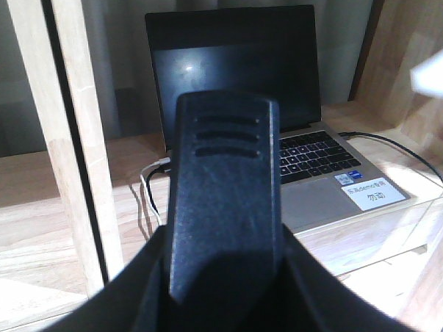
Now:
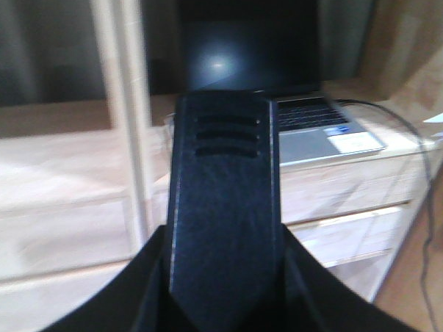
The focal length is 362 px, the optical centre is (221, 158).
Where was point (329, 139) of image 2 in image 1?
[341, 190]
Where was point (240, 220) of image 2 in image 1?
moved
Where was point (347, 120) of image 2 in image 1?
[358, 162]
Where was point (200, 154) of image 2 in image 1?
moved
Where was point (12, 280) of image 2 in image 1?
out of view
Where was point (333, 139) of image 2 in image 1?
[346, 191]
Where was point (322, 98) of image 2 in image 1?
[323, 131]
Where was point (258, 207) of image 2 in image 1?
moved
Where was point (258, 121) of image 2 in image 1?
moved
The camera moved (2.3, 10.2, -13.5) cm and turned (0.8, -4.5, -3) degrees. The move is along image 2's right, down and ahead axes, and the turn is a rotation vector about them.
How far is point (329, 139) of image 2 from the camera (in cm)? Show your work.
Same point in image 1: (341, 190)
Lens distortion: small
Corrected for the turn = (341, 190) rotated by (-0.8, 4.5, 3) degrees = (372, 203)
Shift in y = 203 − 139 = 64 px
Pixels from centre = 203 − 158 = 45 px
Depth = (focal length × move down − pixels from centre × move ahead) ÷ shift = (362 × 10.2 − 45 × (-13.5)) ÷ 64 = (3692.4 − (-607.5)) ÷ 64 = 4299.9 ÷ 64 = 67.2 cm
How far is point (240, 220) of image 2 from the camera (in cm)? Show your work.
Same point in image 1: it moved, so can't triangulate
Depth by eye ≈ 10.3 cm
